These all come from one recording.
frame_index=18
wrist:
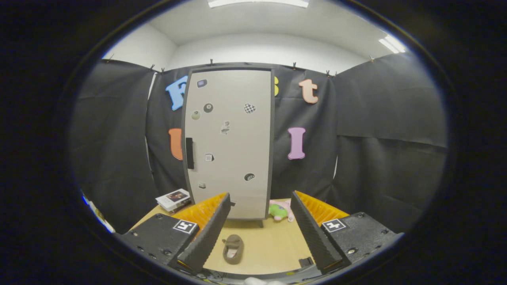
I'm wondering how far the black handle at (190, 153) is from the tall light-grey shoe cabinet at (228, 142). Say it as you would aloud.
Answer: sixteen centimetres
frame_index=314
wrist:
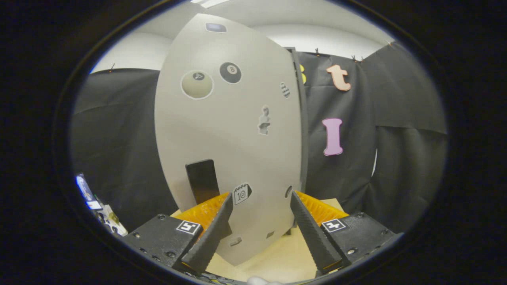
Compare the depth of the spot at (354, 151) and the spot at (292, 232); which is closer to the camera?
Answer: the spot at (292, 232)
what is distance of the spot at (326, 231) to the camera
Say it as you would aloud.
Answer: six centimetres
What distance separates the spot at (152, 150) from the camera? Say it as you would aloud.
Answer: eighty centimetres
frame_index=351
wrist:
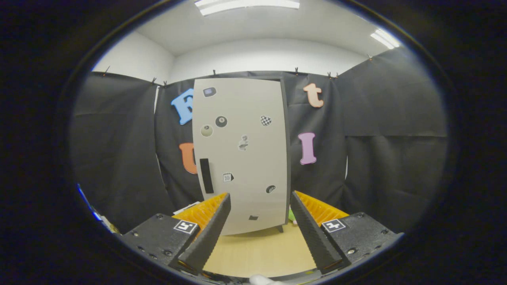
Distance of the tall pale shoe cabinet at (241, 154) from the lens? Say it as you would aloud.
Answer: forty-two centimetres
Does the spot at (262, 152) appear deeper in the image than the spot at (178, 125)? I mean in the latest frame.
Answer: nope
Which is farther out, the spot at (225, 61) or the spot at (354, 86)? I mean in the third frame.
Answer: the spot at (225, 61)
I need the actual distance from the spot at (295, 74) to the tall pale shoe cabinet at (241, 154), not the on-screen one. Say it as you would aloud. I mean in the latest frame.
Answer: one hundred nine centimetres
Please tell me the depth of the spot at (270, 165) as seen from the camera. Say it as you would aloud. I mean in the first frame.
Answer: forty-seven centimetres
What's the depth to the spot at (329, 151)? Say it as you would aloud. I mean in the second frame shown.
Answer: eighty centimetres
